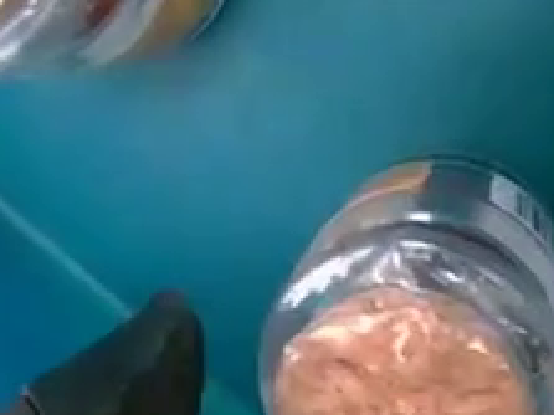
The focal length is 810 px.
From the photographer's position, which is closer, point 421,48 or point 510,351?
point 510,351

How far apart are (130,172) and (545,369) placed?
96 mm

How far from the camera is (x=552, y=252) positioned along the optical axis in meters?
0.118

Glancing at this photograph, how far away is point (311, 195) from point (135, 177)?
36 mm

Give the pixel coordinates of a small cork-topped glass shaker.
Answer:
[421, 371]

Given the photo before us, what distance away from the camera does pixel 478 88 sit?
13.4 cm

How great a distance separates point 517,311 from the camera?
0.086 meters

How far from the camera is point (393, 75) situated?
0.138 m

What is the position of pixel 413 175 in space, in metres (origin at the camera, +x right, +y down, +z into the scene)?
(0.022, -0.005, 0.127)

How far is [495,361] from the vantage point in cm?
8.0

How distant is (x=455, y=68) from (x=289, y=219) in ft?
0.135

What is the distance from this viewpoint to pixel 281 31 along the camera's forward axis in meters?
0.142

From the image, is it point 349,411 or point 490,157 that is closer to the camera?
point 349,411

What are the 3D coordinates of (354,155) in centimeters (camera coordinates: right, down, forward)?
(1.4, -0.9, 14.3)

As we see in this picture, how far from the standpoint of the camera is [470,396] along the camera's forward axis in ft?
0.269

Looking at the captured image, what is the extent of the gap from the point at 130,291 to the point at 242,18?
6.0 cm

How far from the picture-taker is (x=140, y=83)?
6.00 inches
